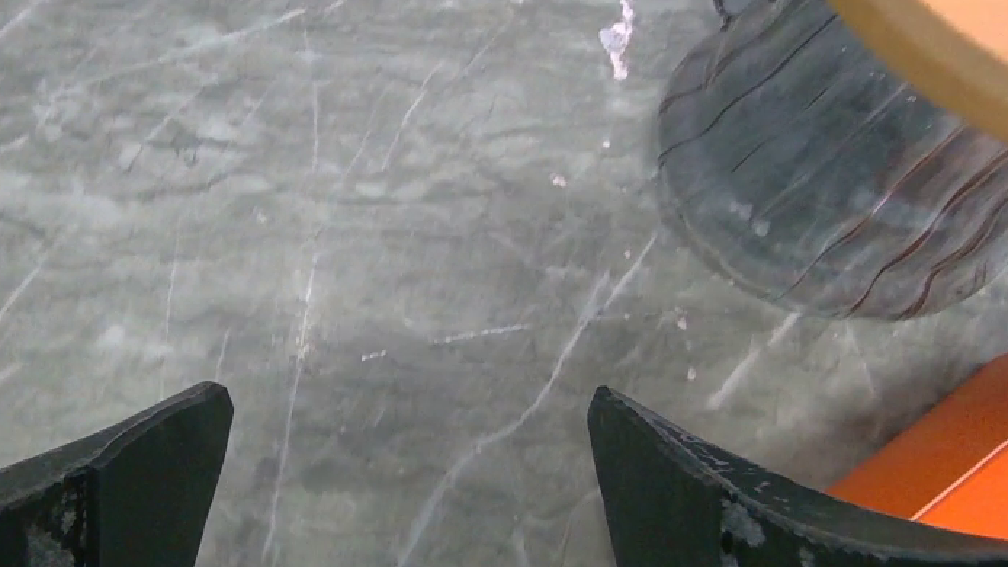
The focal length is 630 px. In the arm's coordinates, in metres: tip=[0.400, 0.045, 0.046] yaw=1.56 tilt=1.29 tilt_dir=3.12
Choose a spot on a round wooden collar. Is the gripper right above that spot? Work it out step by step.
Round wooden collar: at (953, 22)
Where the gripper would land: (408, 427)
Offset right in the picture: about 0.084 m
Offset up in the picture: about 0.039 m
Picture right, in the arm's axes = (cos(yaw), sin(yaw)) = (cos(1.56), sin(1.56)) = (0.011, 1.000)
Picture up, in the arm's axes = (-sin(yaw), cos(yaw)) = (-1.000, 0.011)
Move = offset right * picture right + offset up * picture up = 0.084 * (0.011, 1.000) + 0.039 * (-1.000, 0.011) = (-0.038, 0.084) m
Goal = tip + move = (0.400, 0.045) + (-0.038, 0.084) = (0.362, 0.129) m
Distance to move = sqrt((-0.038)^2 + 0.084^2) = 0.092 m
Lined up (within 0.02 m)? 0.092 >= 0.02, so no
